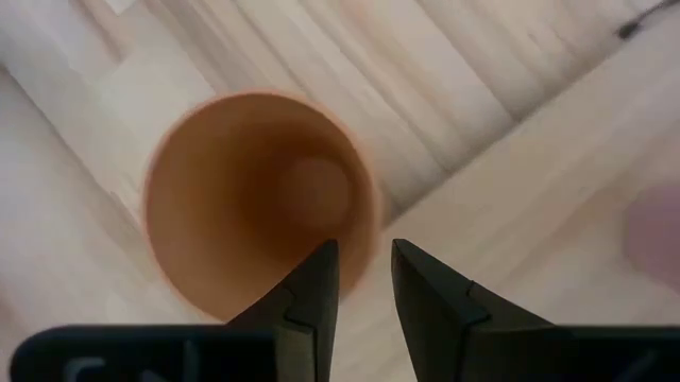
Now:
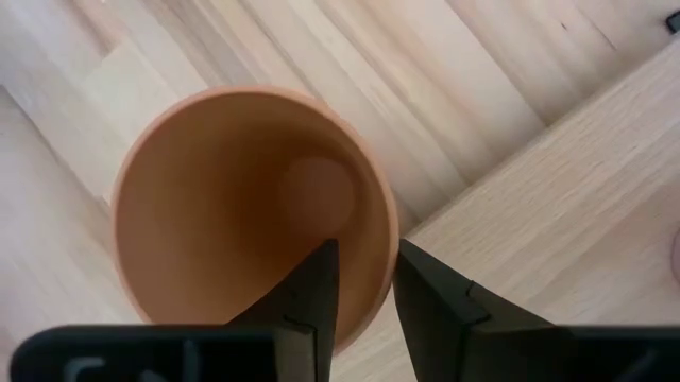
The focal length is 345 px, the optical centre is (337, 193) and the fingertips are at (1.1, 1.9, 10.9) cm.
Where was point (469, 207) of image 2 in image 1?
[445, 194]
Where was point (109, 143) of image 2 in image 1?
[125, 142]
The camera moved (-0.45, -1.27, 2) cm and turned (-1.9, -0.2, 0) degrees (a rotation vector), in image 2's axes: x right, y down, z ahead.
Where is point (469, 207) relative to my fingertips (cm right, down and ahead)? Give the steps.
Same point in image 1: (445, 194)
Lens distortion: small
With the camera's turn undone = (445, 194) rotated by (1.9, 0.2, 0) degrees = (446, 183)
Disparity in y = 183 − 207 = -24 px
Pixels from centre = 183 − 193 = -10 px
Depth = (focal length × move down − pixels from centre × move ahead) ÷ disparity = (345 × (-1.27) − (-10) × 2) ÷ (-24) = (-438.15 − (-20)) ÷ (-24) = -418.15 ÷ (-24) = 17.4 cm
Right of the camera = (x − centre x) × depth ÷ focal length = (469 − 337) × 17.4 ÷ 345 = 6.7 cm
Down from the camera = (y − centre y) × depth ÷ focal length = (207 − 193) × 17.4 ÷ 345 = 0.7 cm
Offset = (right, down, depth) − fingertips = (6.7, 0.7, 17.4) − (1.1, 1.9, 10.9) = (5.6, -1.2, 6.5) cm
Between the fingers? no
